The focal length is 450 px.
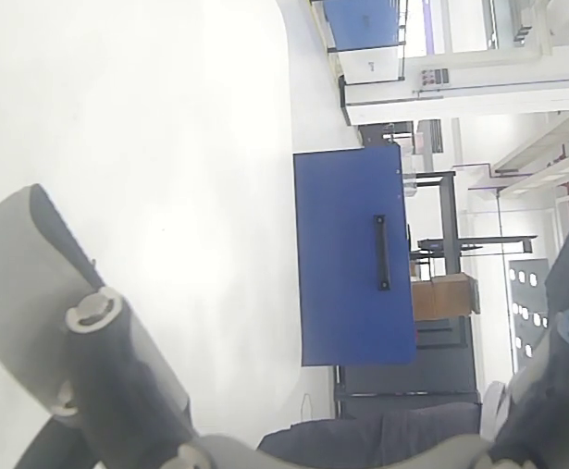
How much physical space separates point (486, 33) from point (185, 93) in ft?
24.54

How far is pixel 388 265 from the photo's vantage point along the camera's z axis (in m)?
0.81

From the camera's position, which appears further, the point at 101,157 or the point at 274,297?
the point at 274,297

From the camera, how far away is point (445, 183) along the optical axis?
206.5 cm

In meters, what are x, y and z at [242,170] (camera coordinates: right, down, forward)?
(-0.045, -0.070, 0.494)

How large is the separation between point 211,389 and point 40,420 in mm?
190

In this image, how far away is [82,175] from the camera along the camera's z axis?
23.9 centimetres

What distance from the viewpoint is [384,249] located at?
2.621ft

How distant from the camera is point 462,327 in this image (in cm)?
199.8

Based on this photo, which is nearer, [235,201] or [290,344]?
[235,201]

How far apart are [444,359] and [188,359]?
214.3 centimetres

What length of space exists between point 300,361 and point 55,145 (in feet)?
1.88

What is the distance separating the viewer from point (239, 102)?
19.35 inches

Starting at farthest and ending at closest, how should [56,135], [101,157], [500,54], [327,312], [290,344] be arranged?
[500,54] → [327,312] → [290,344] → [101,157] → [56,135]

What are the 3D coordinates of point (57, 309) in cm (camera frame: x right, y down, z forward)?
(-3.9, 1.3, 8.4)

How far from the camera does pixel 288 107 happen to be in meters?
0.74

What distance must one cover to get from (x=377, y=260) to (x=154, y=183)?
1.847 feet

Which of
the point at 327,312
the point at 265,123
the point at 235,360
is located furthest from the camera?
the point at 327,312

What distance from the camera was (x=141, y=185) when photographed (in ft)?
0.96

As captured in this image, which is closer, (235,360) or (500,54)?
(235,360)

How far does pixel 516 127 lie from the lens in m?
7.56

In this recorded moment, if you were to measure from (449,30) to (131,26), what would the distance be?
24.446ft

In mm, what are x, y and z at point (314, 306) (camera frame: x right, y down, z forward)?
(55, 131, 828)
